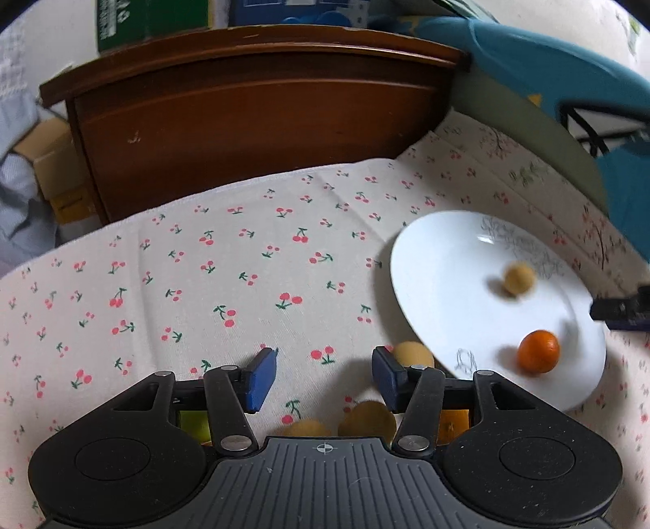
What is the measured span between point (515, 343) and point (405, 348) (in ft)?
0.314

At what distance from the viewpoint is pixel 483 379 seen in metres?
0.087

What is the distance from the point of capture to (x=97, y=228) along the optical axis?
399 millimetres

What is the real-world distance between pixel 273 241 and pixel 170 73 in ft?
0.653

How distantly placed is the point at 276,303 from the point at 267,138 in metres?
0.205

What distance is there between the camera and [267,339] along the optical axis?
18.0 cm

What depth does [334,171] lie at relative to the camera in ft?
1.053

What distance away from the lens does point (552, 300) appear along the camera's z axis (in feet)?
0.699

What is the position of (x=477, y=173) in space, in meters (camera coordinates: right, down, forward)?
(0.175, -0.123, 0.302)

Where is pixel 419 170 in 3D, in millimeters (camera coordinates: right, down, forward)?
(118, -138, 350)

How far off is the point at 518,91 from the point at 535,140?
61mm

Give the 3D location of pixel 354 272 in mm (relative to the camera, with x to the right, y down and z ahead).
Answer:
(22, -6, 226)

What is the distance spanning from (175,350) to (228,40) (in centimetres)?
26.2

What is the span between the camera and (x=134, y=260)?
214mm

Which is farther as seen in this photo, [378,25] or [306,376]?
[378,25]

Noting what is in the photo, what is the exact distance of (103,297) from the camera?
0.611ft

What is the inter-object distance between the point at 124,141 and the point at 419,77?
1.142ft

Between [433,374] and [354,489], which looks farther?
[433,374]

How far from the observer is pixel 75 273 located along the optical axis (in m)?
0.197

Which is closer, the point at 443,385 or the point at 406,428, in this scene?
the point at 406,428

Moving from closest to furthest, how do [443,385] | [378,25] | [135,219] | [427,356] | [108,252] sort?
1. [443,385]
2. [427,356]
3. [108,252]
4. [135,219]
5. [378,25]

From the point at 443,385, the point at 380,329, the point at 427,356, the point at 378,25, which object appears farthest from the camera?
the point at 378,25

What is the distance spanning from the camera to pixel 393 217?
0.918ft
